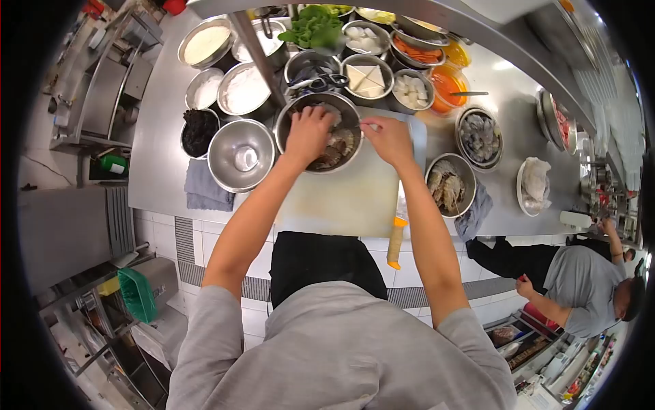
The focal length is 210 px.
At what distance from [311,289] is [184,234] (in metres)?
1.40

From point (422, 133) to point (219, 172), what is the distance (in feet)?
1.75

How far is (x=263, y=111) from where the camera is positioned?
511 millimetres

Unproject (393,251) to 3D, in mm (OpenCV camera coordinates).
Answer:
(148, 131, 527)

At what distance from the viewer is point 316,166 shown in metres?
0.48

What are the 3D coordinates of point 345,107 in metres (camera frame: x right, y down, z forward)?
(0.021, -0.234, 0.492)

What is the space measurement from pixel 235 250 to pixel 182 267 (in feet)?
5.01

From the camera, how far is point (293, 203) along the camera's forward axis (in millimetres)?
519

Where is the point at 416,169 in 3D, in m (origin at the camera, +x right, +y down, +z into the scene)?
(0.148, -0.060, 0.374)

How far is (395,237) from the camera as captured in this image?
1.748 feet

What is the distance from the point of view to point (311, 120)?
0.41 m

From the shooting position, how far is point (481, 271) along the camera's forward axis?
1434mm

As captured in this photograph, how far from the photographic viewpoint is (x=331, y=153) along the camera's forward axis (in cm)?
50.1

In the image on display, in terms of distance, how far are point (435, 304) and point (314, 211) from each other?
1.132 feet

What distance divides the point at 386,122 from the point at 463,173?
332mm

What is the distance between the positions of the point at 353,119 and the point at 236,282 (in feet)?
1.45

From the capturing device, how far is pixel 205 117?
43.8cm

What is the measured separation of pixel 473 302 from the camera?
59.79 inches
